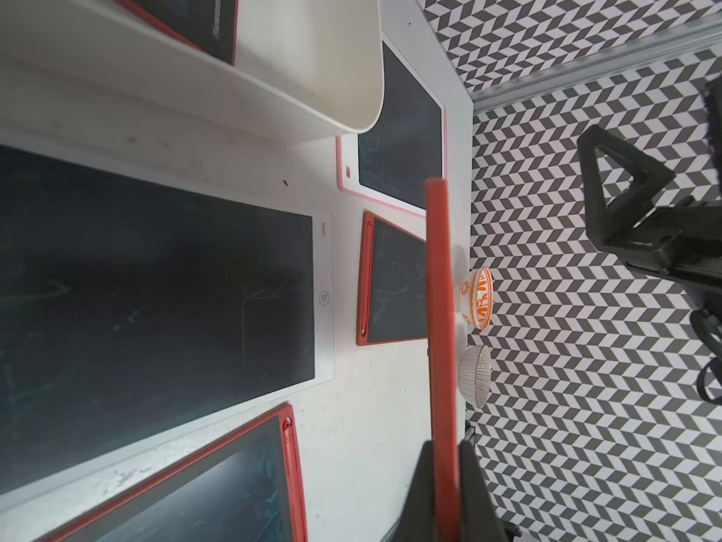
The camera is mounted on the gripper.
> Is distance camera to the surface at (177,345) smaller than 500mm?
Yes
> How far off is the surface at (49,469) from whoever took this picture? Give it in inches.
About 5.7in
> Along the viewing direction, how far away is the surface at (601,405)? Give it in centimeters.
About 61.6cm
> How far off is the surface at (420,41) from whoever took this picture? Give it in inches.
About 20.1in
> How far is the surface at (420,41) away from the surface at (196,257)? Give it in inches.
About 20.2in
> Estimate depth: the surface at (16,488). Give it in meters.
About 0.135m
